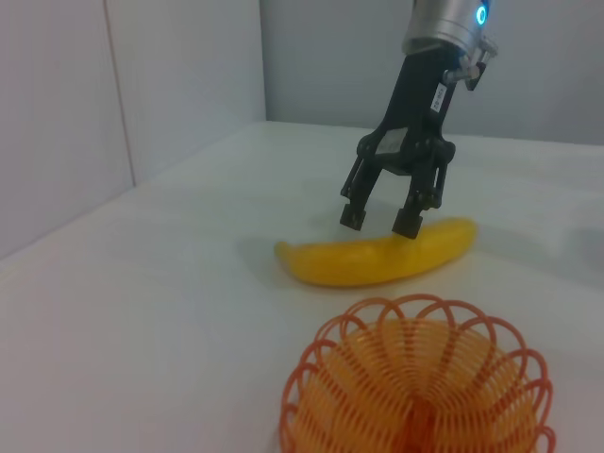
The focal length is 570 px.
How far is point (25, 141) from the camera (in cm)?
54.4
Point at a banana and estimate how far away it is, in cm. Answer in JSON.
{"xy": [377, 260], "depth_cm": 46.1}
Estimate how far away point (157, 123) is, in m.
0.725
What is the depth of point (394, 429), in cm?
30.9
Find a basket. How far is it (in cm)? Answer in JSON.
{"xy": [415, 377], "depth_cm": 33.9}
